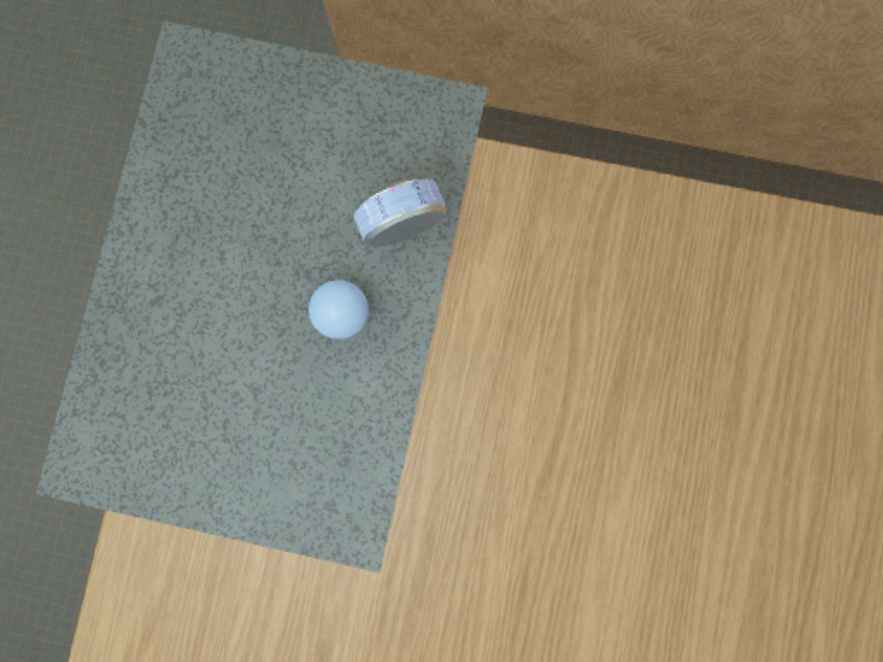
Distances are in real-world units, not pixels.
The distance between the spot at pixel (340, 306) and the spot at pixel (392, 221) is 9.2 cm.
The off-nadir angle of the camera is 6°.
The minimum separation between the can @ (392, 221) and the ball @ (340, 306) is 4.0 cm.
